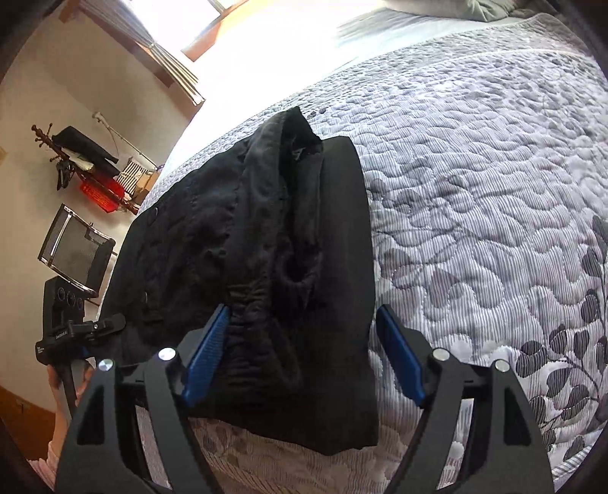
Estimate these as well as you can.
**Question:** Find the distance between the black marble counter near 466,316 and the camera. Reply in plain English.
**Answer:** I'd need a view that shows the black marble counter, and this one doesn't.

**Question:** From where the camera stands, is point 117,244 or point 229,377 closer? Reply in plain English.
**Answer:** Looks like point 229,377.

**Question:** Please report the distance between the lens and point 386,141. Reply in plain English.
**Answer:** The camera is 0.201 m from point 386,141.

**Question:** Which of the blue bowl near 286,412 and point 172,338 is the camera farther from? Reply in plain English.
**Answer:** I don't see a blue bowl.

